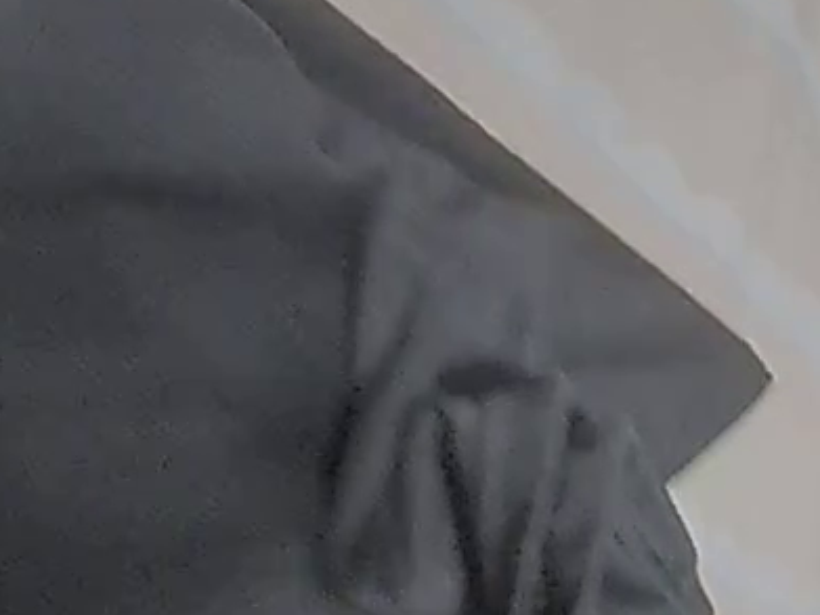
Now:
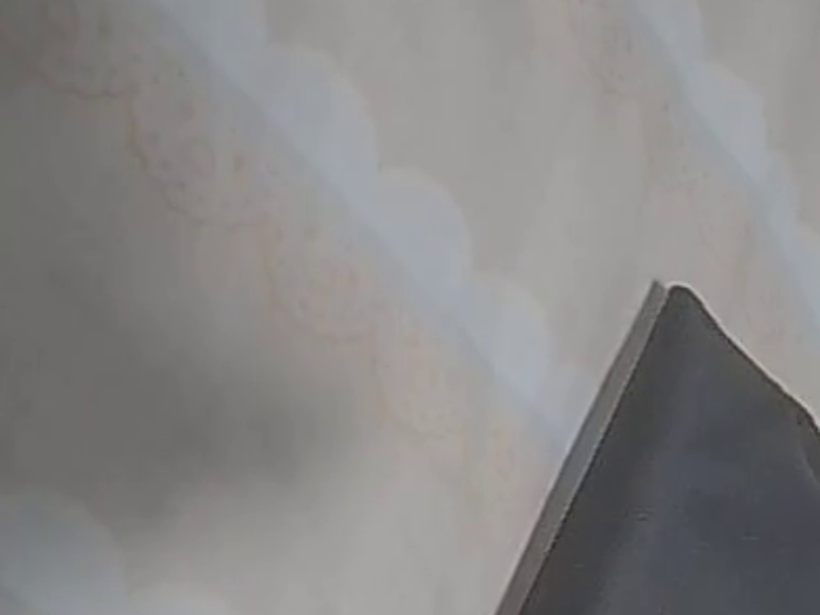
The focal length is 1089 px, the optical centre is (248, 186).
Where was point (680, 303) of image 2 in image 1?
out of view
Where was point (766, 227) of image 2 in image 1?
out of view
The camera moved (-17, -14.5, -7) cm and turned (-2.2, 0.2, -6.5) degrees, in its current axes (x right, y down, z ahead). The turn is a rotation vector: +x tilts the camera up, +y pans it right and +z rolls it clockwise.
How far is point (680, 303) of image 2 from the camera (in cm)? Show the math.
Match in image 1: out of view, so can't triangulate
Estimated depth ≈ 21.4 cm
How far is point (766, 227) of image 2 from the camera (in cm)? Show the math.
Match in image 1: out of view, so can't triangulate
Estimated depth ≈ 24.2 cm
